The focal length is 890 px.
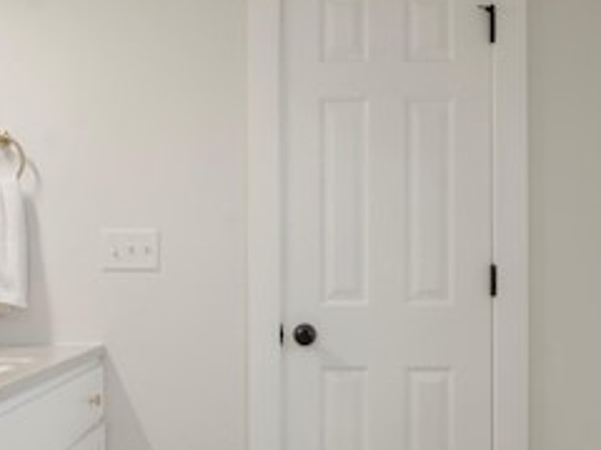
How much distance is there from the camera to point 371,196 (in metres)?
2.61

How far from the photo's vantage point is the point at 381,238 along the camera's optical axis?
8.55 feet

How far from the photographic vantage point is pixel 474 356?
8.50ft

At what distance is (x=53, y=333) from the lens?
2590 mm

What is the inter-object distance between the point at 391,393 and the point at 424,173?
25.5 inches

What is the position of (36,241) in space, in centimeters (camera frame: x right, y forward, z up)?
(-77, 259, -5)

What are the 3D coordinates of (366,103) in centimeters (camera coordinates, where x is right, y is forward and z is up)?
(19, 262, 35)

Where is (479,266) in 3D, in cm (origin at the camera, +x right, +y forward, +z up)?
(52, 259, -12)

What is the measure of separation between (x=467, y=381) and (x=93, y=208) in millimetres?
1198

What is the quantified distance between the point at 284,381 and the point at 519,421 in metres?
0.69

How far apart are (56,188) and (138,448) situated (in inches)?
31.4

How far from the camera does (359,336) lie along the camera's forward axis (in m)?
2.60

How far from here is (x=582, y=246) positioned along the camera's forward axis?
2.60 metres

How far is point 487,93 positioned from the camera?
2613mm

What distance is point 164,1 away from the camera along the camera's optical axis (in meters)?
2.62

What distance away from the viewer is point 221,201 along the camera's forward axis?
2.61 metres

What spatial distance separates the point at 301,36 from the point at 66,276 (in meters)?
0.98

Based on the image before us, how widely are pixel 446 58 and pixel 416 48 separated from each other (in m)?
0.09
